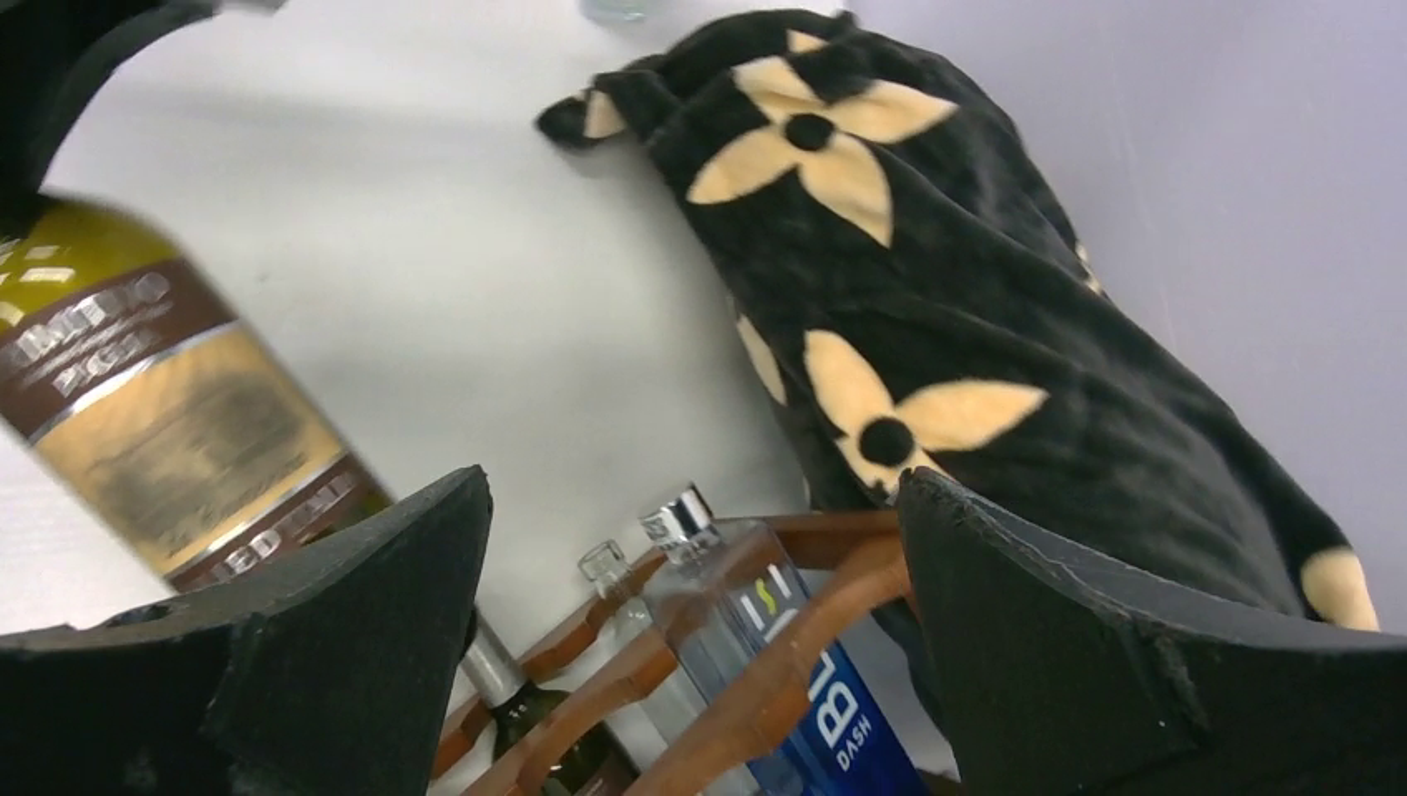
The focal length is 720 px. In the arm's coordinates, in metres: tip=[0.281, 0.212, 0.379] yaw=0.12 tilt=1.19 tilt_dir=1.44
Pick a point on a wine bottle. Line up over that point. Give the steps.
Wine bottle: at (153, 402)
Going straight down, the gripper lands at: (390, 536)
Error right in the image ~ -0.109 m
Error up in the image ~ 0.033 m
Image right, in the arm's axes = (cos(yaw), sin(yaw)) = (cos(0.12), sin(0.12)) = (0.993, 0.120)
Image up, in the arm's axes = (-sin(yaw), cos(yaw)) = (-0.120, 0.993)
Move = error right * image right + error up * image up = -0.109 * (0.993, 0.120) + 0.033 * (-0.120, 0.993) = (-0.112, 0.020) m
Target = tip + move = (0.281, 0.212) + (-0.112, 0.020) = (0.169, 0.232) m
Distance to move = sqrt((-0.112)**2 + 0.020**2) = 0.114 m
Lined up to begin with (within 0.02 m)? 0.114 >= 0.02, so no
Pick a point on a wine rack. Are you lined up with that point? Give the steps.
Wine rack: at (847, 543)
Going straight down, the gripper lands at: (390, 536)
Error right in the image ~ 0.189 m
Error up in the image ~ -0.007 m
Image right, in the arm's axes = (cos(yaw), sin(yaw)) = (cos(0.12), sin(0.12)) = (0.993, 0.120)
Image up, in the arm's axes = (-sin(yaw), cos(yaw)) = (-0.120, 0.993)
Move = error right * image right + error up * image up = 0.189 * (0.993, 0.120) + (-0.007) * (-0.120, 0.993) = (0.189, 0.016) m
Target = tip + move = (0.281, 0.212) + (0.189, 0.016) = (0.470, 0.228) m
Distance to move = sqrt(0.189**2 + 0.016**2) = 0.190 m
Lined up (within 0.02 m)? 0.190 >= 0.02, so no
